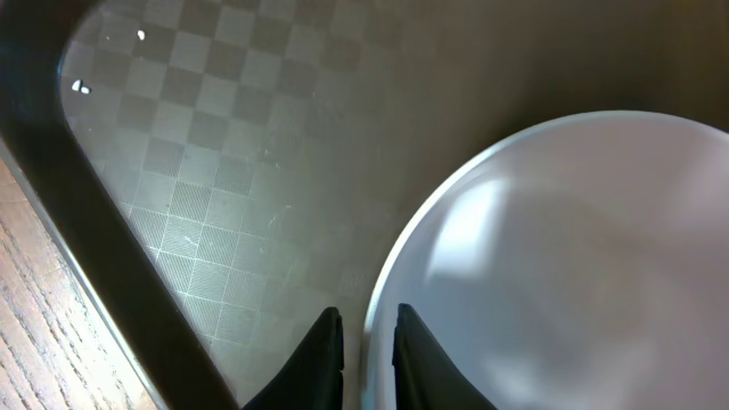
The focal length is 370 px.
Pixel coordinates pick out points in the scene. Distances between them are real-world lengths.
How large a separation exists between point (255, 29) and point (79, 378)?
13.6 centimetres

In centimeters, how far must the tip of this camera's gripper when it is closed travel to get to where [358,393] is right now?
4.7

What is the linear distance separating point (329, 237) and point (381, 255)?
19mm

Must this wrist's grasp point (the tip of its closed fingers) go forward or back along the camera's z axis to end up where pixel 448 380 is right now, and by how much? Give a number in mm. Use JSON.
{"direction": "back", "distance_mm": 37}

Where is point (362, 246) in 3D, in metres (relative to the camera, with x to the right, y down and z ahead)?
(0.001, 0.015, 0.129)

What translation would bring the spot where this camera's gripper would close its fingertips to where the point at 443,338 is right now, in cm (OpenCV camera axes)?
(2.7, 1.0, 2.6)

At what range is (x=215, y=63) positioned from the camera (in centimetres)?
12.6

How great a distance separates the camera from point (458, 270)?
122 mm

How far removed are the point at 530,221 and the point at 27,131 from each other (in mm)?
163

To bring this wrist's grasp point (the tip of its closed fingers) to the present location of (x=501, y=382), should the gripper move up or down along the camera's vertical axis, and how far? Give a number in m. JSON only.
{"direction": "down", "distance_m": 0.025}

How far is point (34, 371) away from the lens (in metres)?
0.13

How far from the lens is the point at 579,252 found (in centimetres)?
12.3

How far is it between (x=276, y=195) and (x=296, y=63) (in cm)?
4.6

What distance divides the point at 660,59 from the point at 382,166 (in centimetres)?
10.9

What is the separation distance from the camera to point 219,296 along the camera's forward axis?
0.13 m

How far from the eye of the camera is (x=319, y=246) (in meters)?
0.13

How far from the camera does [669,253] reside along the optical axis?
0.389ft

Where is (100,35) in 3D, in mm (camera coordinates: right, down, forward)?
(-88, -57, 124)

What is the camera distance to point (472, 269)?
12.2 cm

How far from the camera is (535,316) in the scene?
12.4 centimetres

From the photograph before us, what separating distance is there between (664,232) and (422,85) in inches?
3.62

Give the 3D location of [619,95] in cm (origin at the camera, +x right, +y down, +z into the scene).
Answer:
(9.3, -3.9, 13.2)
